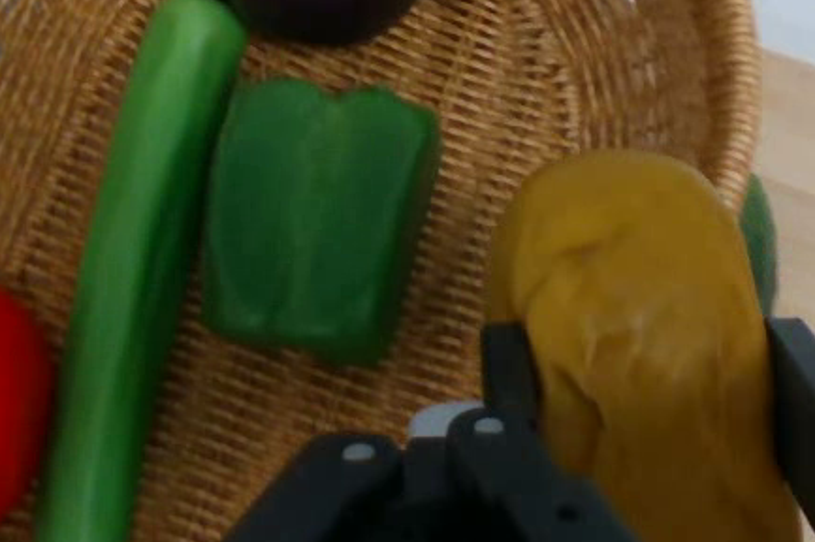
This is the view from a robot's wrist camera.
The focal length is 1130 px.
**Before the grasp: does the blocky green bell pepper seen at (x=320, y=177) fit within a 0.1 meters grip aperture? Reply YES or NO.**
YES

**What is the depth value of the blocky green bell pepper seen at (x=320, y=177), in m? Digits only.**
0.315

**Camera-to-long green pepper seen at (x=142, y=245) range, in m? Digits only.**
0.352

